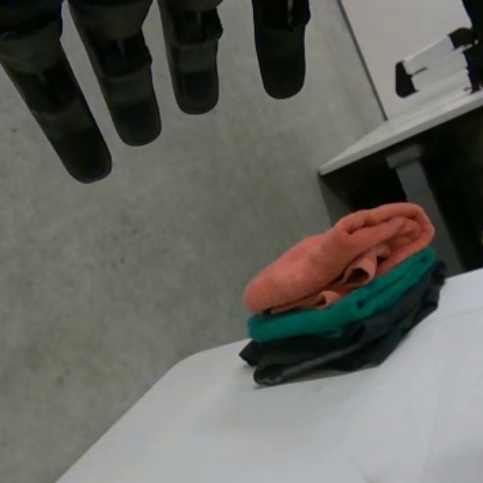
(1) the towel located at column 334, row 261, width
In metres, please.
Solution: 0.07 metres
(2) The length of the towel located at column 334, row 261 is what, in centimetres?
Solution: 25 centimetres
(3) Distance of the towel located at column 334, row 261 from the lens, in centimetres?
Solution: 60 centimetres
